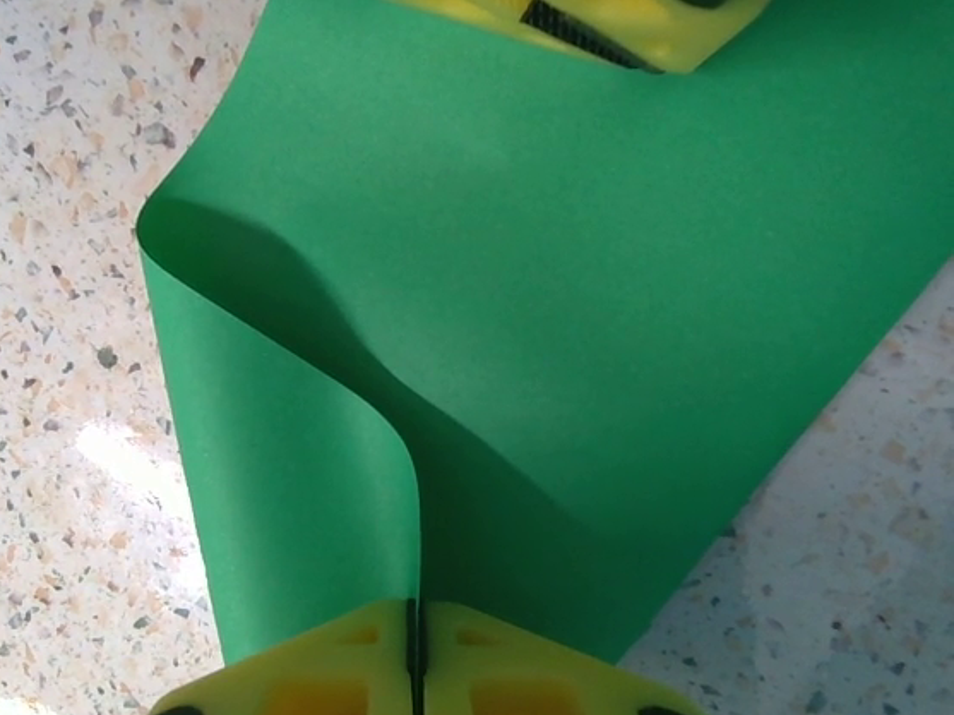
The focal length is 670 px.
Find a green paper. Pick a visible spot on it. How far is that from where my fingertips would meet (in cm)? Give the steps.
Where the fingertips would meet: pixel (418, 636), depth ≈ 9.3 cm
Green paper: pixel (533, 295), depth ≈ 9.2 cm
Forward = object depth − fingertip depth = 9.2 − 9.3 = -0.1 cm
Right of the fingertips ≈ 1.6 cm
Down from the fingertips ≈ -4.7 cm
Total distance = √(forward² + right² + down²) = √((-0.1)² + 1.6² + (-4.7)²) = 5.0 cm
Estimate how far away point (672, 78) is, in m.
0.085
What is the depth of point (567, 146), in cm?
8.9
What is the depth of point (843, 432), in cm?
8.7
